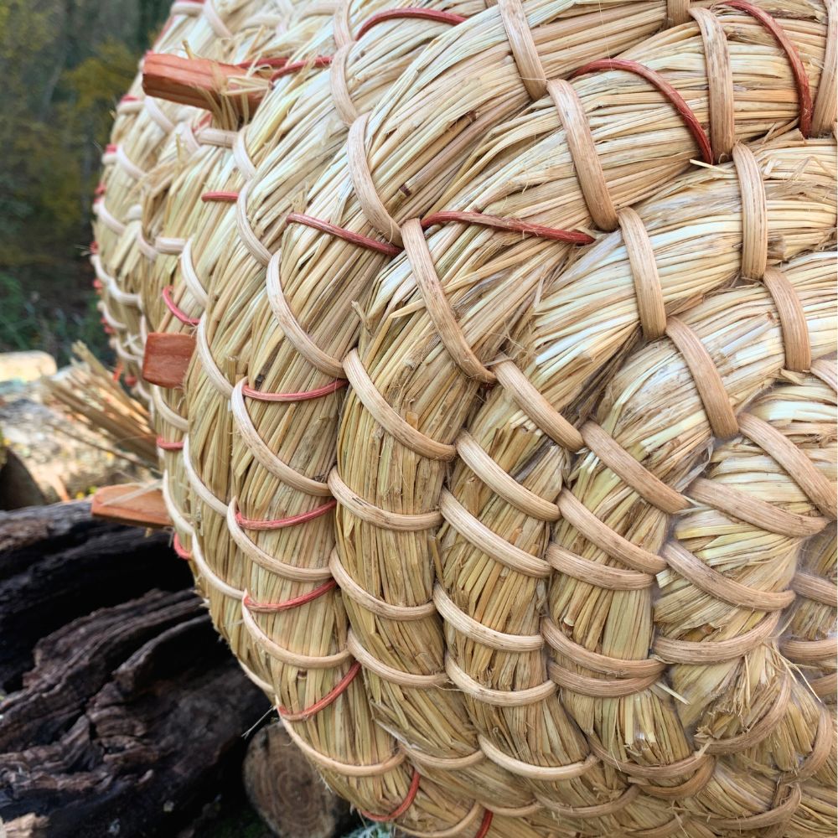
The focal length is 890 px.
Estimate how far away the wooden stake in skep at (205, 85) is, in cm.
34.3
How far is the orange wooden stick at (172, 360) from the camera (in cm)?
34.6
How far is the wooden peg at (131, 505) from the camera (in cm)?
44.4
